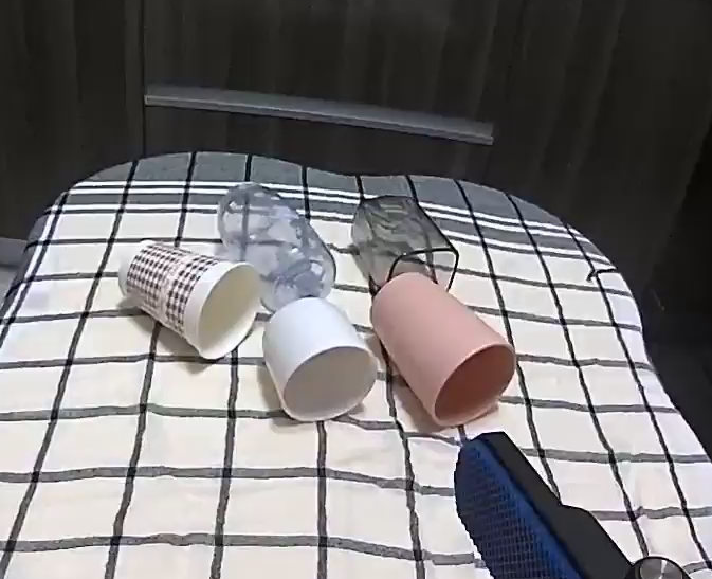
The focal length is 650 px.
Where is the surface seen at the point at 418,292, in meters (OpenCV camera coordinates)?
(0.047, 0.003, 0.480)

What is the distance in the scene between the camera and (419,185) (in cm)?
73.7

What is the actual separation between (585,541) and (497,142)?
105.5 centimetres

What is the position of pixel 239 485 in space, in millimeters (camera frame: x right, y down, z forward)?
(-68, 122, 385)

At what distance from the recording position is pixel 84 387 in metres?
0.419

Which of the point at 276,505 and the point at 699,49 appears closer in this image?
the point at 276,505

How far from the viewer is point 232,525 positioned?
0.361 metres

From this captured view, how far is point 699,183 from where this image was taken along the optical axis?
106.0cm

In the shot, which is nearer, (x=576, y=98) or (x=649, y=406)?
(x=649, y=406)

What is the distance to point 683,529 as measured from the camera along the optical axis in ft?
1.340

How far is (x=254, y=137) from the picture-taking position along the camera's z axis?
1046mm

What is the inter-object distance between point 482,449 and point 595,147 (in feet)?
3.599

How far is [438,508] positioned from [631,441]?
0.184 m

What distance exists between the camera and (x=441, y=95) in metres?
1.025

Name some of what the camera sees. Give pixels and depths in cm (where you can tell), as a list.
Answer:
- dark glass [397,236]
- white cup [316,359]: 40.8 cm
- pink cup [439,347]: 43.7 cm
- clear cup [275,245]
- patterned cup [188,294]: 43.6 cm

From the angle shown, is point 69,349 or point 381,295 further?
point 381,295

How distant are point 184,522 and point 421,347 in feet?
0.641

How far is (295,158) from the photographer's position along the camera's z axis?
3.528 feet
